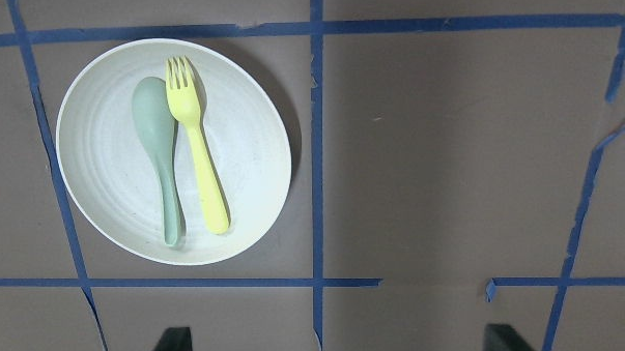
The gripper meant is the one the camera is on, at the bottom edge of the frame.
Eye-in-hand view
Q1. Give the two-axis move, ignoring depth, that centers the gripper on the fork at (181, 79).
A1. left 11 centimeters / up 10 centimeters

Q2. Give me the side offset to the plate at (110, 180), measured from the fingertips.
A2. left 19 centimeters

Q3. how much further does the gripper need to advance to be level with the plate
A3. around 28 centimeters

